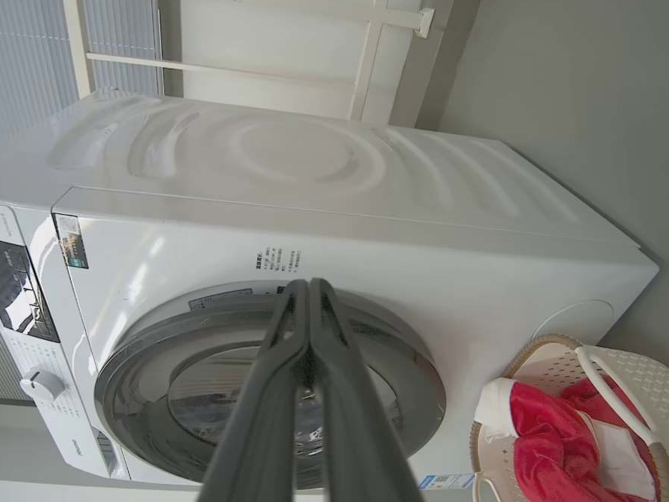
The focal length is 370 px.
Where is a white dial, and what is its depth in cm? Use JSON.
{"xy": [41, 384], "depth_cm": 52.5}
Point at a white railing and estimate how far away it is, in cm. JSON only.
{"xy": [373, 13], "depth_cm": 105.8}
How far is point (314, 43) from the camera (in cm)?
116.7
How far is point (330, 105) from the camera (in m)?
1.272
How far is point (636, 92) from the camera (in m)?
0.488
